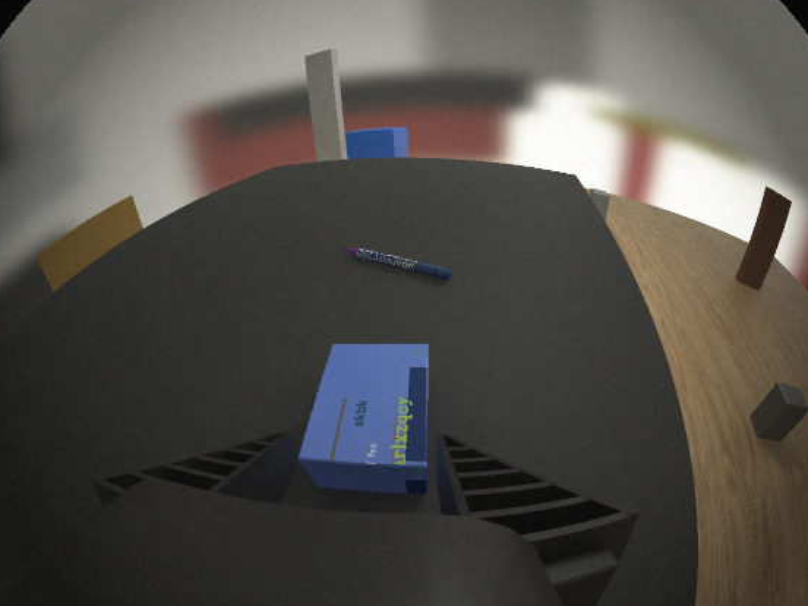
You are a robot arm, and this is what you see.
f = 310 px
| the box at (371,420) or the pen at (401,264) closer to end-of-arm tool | the box |
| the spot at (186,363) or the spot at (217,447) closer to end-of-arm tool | the spot at (217,447) |
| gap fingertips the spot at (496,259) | 0.273 m |
